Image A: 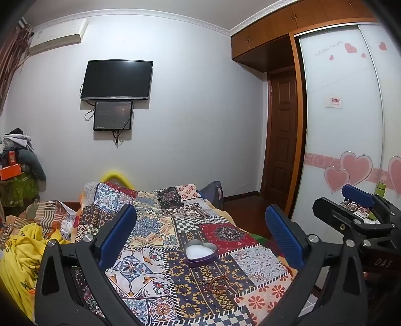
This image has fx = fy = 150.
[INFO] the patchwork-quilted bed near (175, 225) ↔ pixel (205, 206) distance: 14.2 inches
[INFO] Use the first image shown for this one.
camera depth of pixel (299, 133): 42.3 inches
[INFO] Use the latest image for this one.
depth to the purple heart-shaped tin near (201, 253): 15.7 inches
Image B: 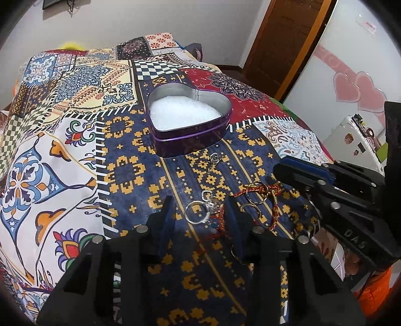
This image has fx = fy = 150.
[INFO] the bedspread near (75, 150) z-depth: 5.2 inches
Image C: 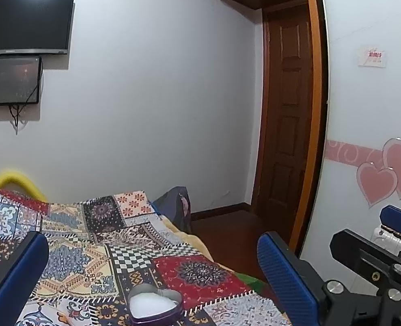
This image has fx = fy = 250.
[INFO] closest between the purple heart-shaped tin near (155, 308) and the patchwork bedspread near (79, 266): the purple heart-shaped tin
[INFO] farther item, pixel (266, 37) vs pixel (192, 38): pixel (266, 37)
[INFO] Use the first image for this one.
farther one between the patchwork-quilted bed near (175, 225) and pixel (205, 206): pixel (205, 206)
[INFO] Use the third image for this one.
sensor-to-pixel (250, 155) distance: 96.6 inches
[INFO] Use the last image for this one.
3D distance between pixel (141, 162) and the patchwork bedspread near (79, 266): 52.2 inches
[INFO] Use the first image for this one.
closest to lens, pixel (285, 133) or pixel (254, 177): pixel (285, 133)
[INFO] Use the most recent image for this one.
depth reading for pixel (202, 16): 72.2 inches
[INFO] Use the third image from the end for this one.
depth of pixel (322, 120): 35.6 inches
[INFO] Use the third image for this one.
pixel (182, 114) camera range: 74.5 inches
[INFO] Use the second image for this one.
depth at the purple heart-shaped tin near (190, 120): 6.5 inches
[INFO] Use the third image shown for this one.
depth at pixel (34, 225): 25.1 inches
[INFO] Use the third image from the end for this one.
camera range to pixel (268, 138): 85.3 inches
